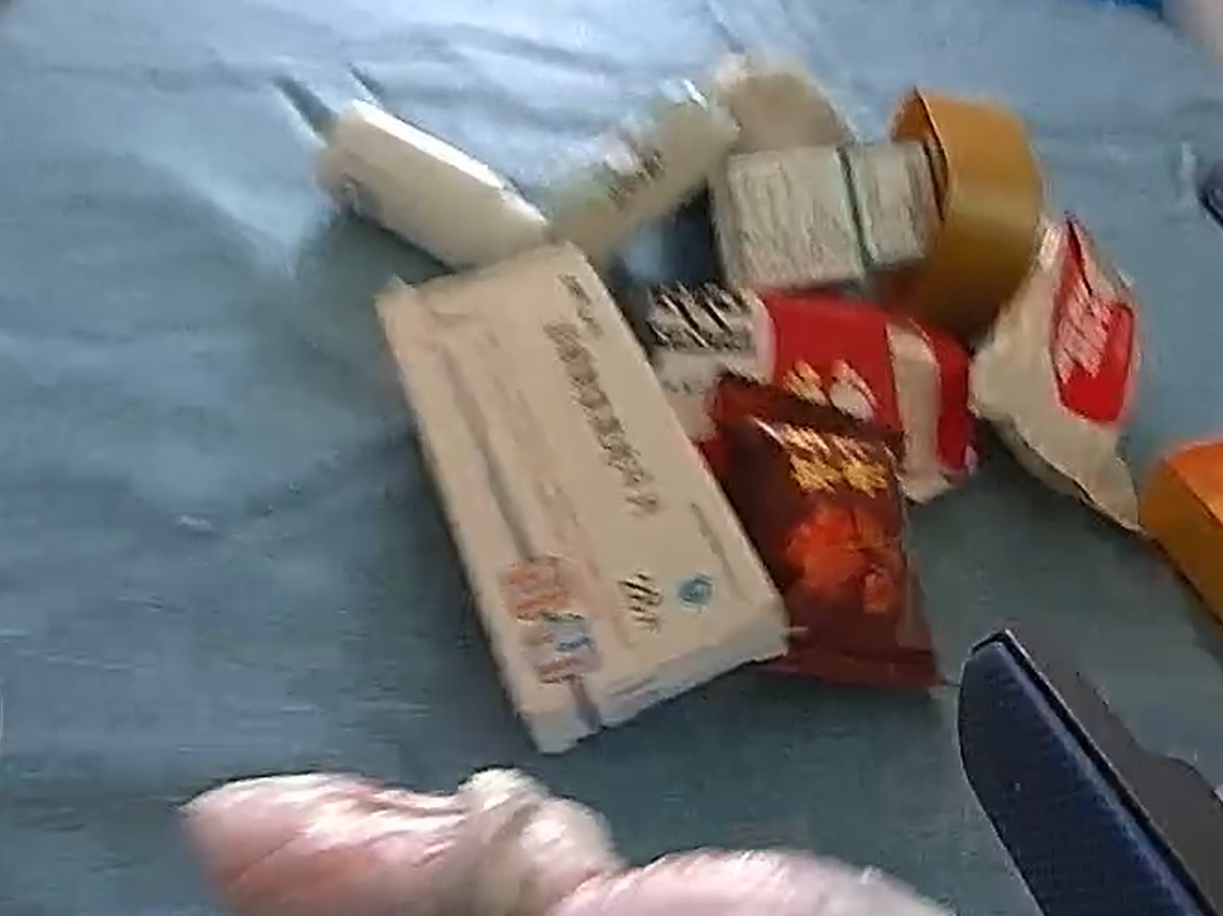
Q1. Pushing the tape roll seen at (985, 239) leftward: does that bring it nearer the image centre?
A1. yes

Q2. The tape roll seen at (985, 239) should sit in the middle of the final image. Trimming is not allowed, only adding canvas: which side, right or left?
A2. right

